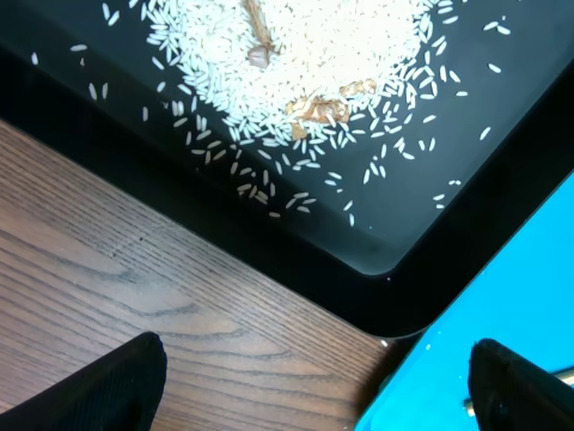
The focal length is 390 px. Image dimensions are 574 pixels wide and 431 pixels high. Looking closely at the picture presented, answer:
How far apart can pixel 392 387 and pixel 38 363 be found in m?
0.21

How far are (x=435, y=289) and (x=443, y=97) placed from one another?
3.54 inches

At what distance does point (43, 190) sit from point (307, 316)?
0.15 m

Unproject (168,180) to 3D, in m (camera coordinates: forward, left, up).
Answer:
(0.181, 0.053, 0.016)

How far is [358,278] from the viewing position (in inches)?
8.09

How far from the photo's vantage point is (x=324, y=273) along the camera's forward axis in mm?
197

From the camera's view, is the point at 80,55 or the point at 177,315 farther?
the point at 177,315

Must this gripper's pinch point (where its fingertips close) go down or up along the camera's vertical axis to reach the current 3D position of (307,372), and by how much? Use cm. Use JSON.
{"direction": "down", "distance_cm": 6.2}

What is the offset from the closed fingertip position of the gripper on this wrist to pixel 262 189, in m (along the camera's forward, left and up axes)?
(0.097, 0.019, 0.047)

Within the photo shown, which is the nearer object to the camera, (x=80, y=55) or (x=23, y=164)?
(x=80, y=55)

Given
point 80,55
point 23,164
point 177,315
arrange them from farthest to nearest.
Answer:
point 177,315
point 23,164
point 80,55

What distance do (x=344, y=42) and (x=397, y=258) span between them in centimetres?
11.0

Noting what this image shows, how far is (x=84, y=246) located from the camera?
20.8 centimetres

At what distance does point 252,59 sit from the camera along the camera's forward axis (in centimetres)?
16.9

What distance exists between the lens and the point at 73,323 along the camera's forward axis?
0.23m

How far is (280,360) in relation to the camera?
0.765 ft

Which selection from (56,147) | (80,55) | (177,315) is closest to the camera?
(56,147)

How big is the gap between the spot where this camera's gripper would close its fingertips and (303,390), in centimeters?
16.4

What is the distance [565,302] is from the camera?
214mm

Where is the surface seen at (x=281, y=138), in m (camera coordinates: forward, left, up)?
(0.183, 0.002, 0.036)

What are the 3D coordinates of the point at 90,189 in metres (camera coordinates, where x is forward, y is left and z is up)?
(0.197, 0.095, 0.012)

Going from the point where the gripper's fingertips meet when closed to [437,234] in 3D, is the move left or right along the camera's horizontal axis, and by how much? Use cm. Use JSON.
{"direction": "right", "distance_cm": 7.0}

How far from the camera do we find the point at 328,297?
18.1 centimetres

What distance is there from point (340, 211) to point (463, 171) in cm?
6.5

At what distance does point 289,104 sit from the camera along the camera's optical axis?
176 millimetres

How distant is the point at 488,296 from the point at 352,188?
104 mm

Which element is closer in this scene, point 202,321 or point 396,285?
point 396,285
